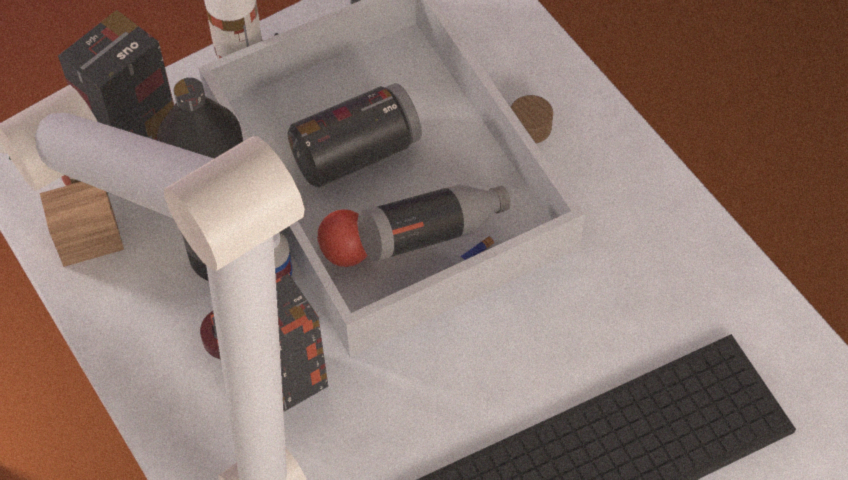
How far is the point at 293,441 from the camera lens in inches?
65.00

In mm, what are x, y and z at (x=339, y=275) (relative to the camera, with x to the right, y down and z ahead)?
(-98, 41, 1757)

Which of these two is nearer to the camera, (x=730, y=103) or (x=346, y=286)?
(x=346, y=286)

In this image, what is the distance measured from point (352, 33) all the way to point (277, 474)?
71.8 centimetres

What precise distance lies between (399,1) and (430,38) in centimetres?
6.2

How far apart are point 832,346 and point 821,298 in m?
0.831

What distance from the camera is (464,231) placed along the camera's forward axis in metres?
1.721

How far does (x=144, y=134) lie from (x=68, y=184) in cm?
10.9

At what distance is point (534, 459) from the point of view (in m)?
1.619

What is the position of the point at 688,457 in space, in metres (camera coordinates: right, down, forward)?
(0.282, 0.232, 1.622)

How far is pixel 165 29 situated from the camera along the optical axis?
111.22 inches

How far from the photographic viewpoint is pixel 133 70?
67.90 inches

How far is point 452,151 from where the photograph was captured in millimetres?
1847

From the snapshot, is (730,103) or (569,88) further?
(730,103)

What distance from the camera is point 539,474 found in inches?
63.51

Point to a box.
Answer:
(120, 76)

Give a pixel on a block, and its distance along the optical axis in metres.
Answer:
(81, 222), 1.709 metres

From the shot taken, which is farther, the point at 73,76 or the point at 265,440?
the point at 73,76

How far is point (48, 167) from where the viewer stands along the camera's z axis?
1148 millimetres
